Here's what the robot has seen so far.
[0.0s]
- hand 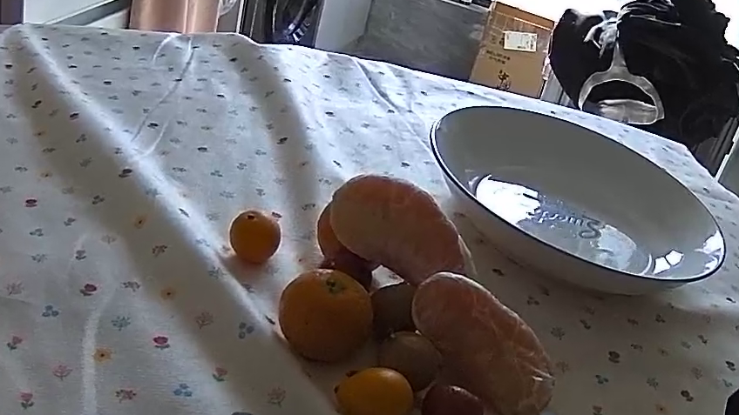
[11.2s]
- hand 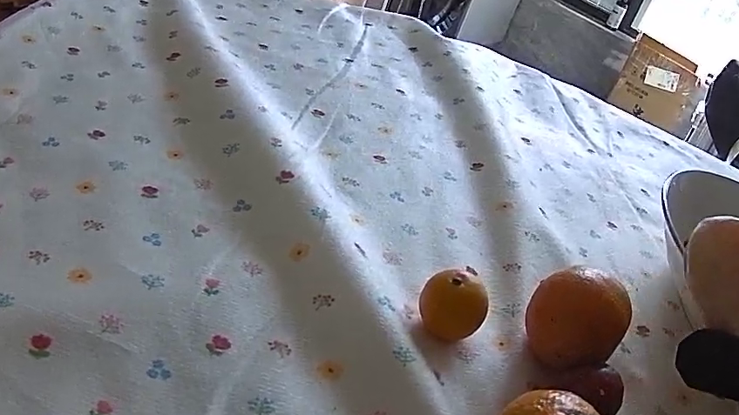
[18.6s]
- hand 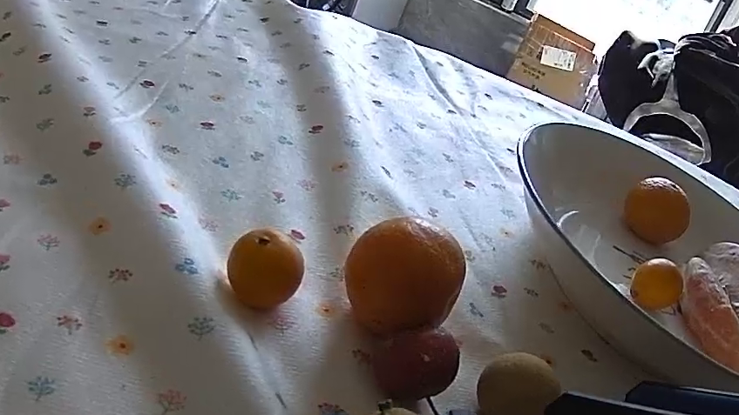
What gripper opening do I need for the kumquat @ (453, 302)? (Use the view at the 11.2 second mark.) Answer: ~2.5 centimetres
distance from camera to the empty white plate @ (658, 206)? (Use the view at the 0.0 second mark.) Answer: ~43.9 centimetres
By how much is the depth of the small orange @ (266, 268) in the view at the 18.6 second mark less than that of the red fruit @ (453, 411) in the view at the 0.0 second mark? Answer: 4.3 centimetres
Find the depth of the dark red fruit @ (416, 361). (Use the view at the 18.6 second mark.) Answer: ~18.9 centimetres
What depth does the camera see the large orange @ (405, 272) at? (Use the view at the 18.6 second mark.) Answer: ~20.0 centimetres
